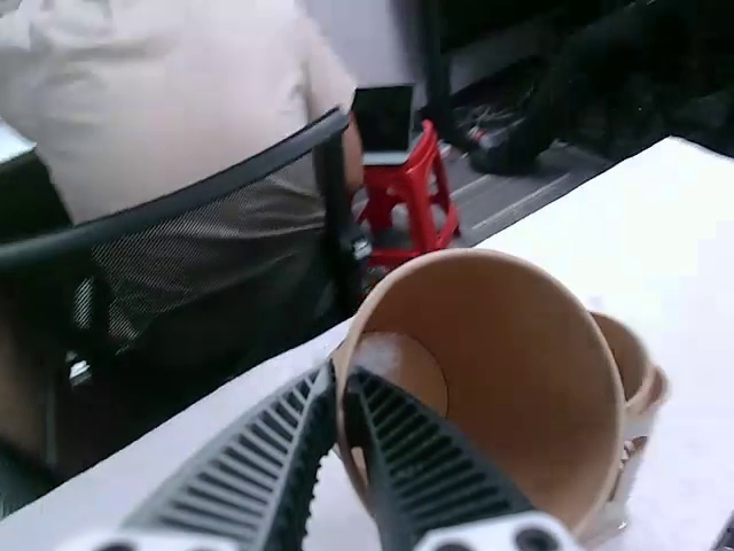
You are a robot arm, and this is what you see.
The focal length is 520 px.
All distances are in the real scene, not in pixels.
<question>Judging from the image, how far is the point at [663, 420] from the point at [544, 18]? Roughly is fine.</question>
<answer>236 cm.</answer>
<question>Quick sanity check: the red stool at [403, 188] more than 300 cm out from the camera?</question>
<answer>Nope.</answer>
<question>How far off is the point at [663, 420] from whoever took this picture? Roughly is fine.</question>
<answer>42 cm.</answer>
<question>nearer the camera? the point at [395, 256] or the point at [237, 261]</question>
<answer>The point at [237, 261].</answer>
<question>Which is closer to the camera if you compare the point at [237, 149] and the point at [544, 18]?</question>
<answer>The point at [237, 149].</answer>
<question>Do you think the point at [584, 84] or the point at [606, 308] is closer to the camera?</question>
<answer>The point at [606, 308].</answer>
